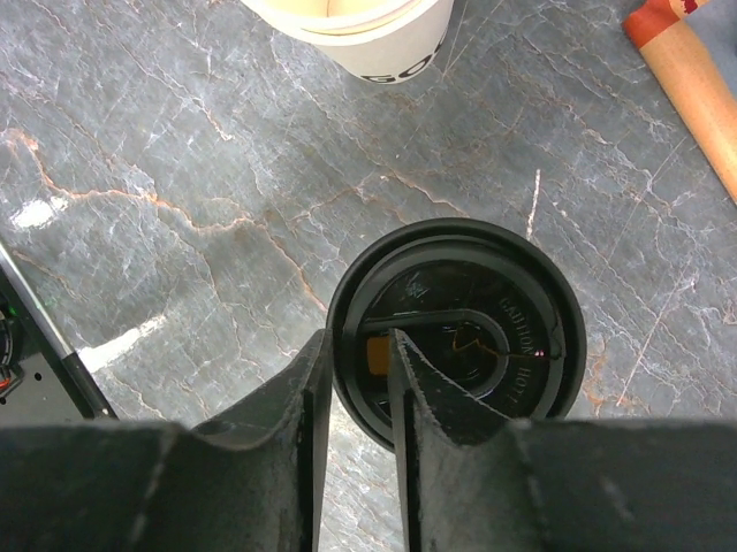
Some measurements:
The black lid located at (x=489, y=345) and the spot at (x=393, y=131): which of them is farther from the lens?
It would be the spot at (x=393, y=131).
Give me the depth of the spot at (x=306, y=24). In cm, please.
Around 13.8 cm.
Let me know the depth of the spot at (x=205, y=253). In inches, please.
11.6 in from the camera.
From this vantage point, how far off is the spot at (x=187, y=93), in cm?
Its depth is about 28.1 cm.
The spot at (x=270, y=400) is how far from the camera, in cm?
Approximately 8.9 cm.
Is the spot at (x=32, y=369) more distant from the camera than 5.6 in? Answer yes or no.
yes
